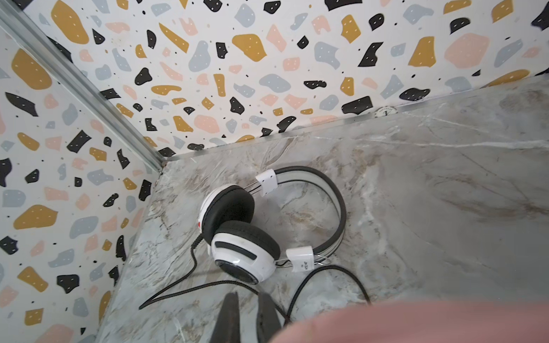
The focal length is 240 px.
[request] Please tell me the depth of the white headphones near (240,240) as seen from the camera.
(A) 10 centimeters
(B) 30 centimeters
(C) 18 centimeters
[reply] B
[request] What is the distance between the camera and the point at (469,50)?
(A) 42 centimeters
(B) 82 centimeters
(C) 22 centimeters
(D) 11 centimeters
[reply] A
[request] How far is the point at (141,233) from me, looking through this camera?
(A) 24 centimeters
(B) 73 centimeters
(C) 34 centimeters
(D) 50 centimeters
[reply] D
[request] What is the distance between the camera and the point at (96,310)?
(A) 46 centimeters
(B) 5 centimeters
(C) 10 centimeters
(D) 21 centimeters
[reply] A
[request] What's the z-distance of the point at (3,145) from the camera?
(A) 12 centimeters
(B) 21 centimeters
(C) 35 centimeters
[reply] C
